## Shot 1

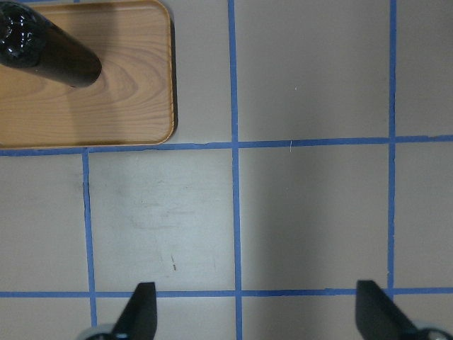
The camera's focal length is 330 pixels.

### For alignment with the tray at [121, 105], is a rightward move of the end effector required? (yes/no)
no

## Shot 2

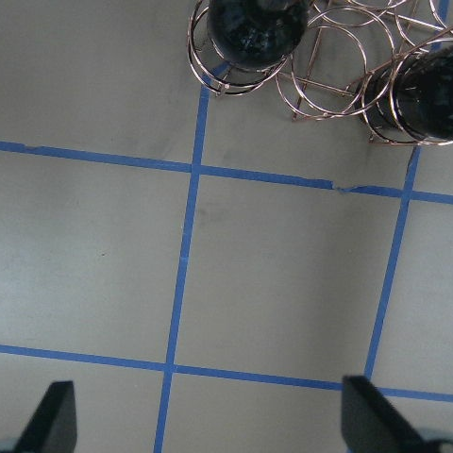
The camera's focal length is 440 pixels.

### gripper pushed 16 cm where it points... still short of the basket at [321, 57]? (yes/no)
yes

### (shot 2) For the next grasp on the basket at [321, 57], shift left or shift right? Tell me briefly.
The basket at [321, 57] is positioned to the gripper's right.

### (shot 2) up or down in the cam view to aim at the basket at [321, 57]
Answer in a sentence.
To line up on the basket at [321, 57], the camera view shows the gripper should go up.

